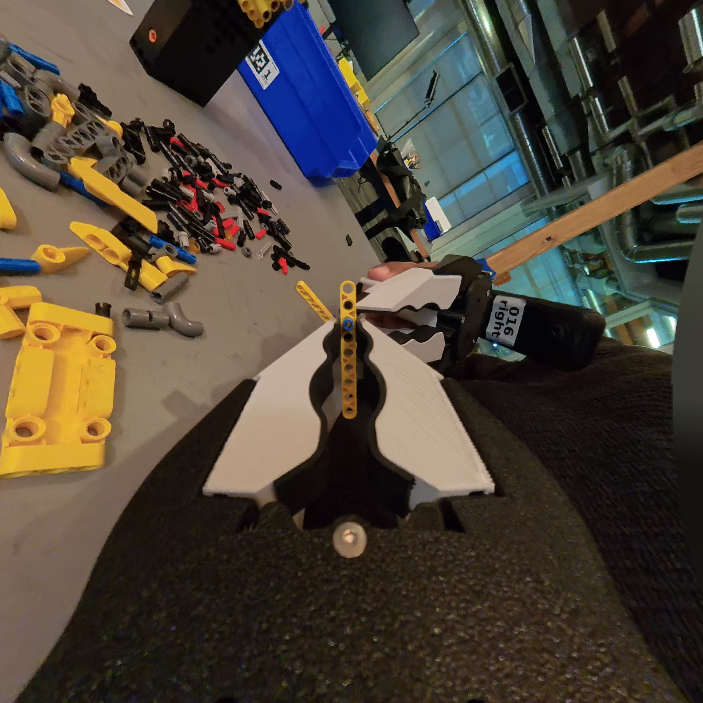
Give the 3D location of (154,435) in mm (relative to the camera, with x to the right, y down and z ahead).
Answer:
(-80, 34, 120)

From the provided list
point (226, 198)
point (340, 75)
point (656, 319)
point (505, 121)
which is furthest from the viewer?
point (505, 121)

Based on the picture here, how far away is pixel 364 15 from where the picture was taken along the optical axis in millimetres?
4156

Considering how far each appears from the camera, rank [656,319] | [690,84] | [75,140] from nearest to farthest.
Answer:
[75,140] < [690,84] < [656,319]

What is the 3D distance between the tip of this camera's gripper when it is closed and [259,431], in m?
0.087

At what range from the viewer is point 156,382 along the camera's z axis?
13.0cm

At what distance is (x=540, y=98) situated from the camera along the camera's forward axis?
12.683ft

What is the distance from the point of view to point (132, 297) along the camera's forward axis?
13.7 cm

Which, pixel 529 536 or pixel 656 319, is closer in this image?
pixel 529 536

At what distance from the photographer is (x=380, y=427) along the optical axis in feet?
0.258

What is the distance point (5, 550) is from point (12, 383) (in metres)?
0.046

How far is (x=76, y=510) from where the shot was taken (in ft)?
0.303

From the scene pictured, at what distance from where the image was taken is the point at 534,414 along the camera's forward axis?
0.223 metres

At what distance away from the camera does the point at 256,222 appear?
26.3 centimetres

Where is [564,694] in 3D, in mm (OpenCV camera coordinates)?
(27, 43, 37)

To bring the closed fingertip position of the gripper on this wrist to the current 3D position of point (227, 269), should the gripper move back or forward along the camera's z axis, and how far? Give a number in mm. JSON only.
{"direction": "forward", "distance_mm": 49}

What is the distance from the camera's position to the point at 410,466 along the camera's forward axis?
69 mm

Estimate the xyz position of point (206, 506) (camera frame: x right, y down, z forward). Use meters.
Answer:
(-0.030, 0.032, 0.061)

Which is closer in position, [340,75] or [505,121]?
[340,75]

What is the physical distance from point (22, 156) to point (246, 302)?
0.113m

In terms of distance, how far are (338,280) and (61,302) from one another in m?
0.285

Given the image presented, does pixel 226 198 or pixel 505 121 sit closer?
pixel 226 198

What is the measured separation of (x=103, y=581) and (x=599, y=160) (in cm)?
494.8

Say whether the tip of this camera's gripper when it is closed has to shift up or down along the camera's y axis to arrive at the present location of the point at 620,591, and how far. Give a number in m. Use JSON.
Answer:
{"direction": "down", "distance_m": 0.125}

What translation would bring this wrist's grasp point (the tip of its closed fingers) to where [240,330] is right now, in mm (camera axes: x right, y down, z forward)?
(-71, 1, 35)

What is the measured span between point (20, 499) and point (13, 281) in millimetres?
73

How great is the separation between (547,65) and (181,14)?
17.628 feet
